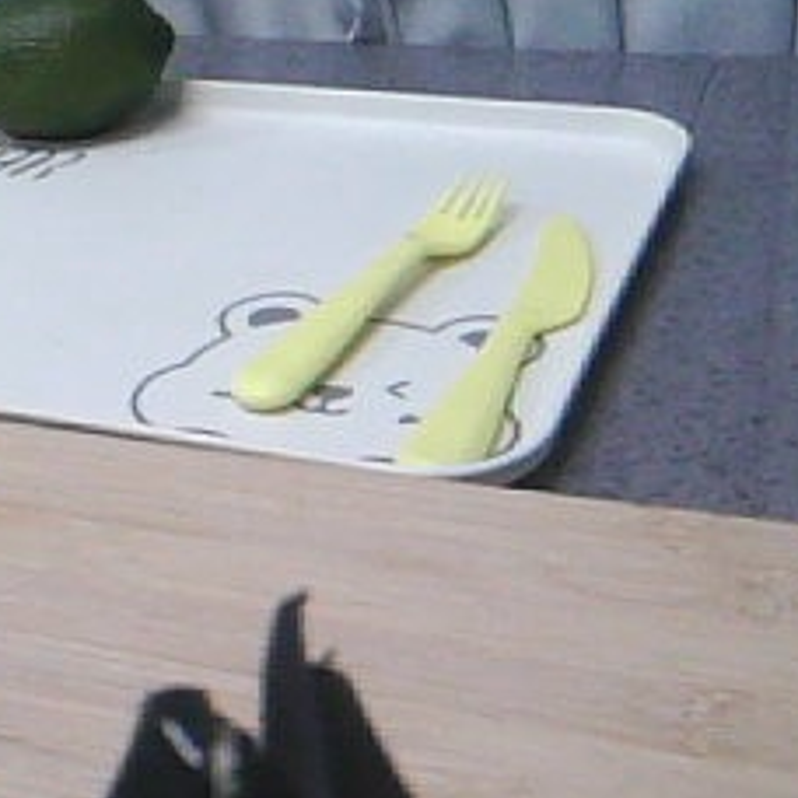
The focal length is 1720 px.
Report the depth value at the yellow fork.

58.4 cm

